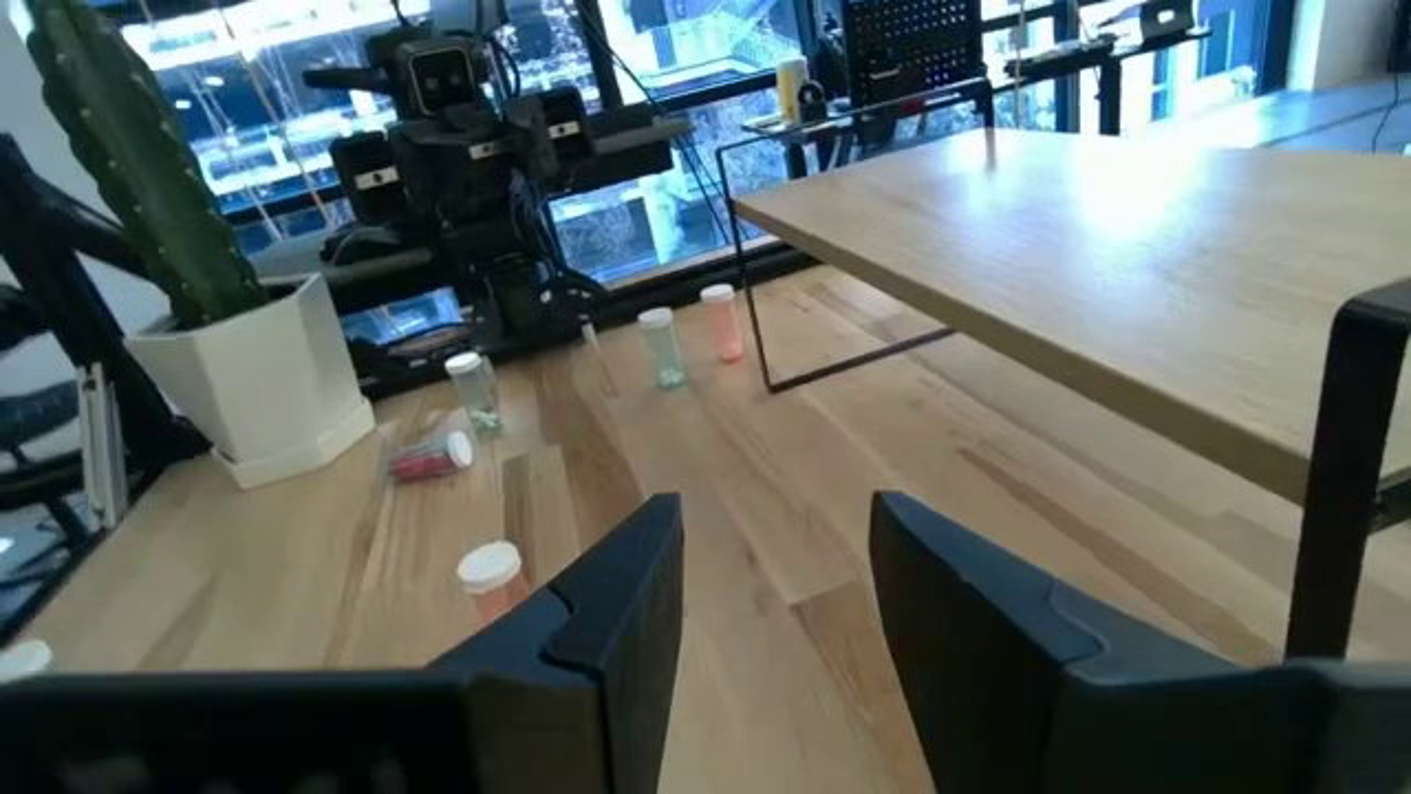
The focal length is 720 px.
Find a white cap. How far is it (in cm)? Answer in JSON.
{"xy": [488, 570], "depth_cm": 30.4}
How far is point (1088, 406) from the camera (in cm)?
42.7
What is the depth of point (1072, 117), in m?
3.096
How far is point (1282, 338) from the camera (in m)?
0.179
